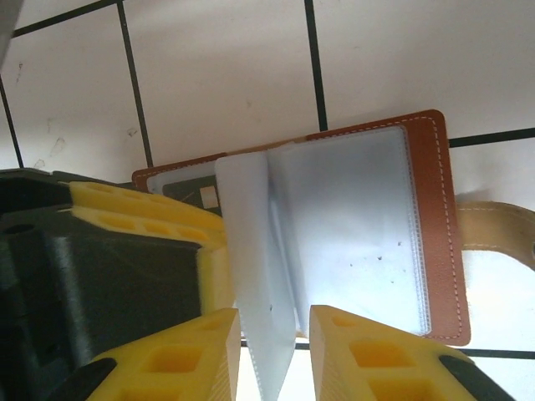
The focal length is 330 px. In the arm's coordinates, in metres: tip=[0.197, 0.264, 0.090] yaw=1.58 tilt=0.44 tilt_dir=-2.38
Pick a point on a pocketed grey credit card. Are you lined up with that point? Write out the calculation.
Pocketed grey credit card: pixel (197, 192)
Going straight down, the gripper lands at: (319, 251)
Error right in the picture ≈ -0.063 m
Error up in the picture ≈ 0.030 m
Picture right, in the arm's axes = (cos(yaw), sin(yaw)) = (cos(1.58), sin(1.58)) = (-0.009, 1.000)
Picture up, in the arm's axes = (-sin(yaw), cos(yaw)) = (-1.000, -0.009)
Move = error right * picture right + error up * picture up = -0.063 * (-0.009, 1.000) + 0.030 * (-1.000, -0.009) = (-0.029, -0.063) m
Target = tip + move = (0.197, 0.264) + (-0.029, -0.063) = (0.168, 0.201) m
Distance to move = sqrt((-0.029)^2 + (-0.063)^2) = 0.069 m
Lined up (within 0.02 m)? 0.069 >= 0.02, so no
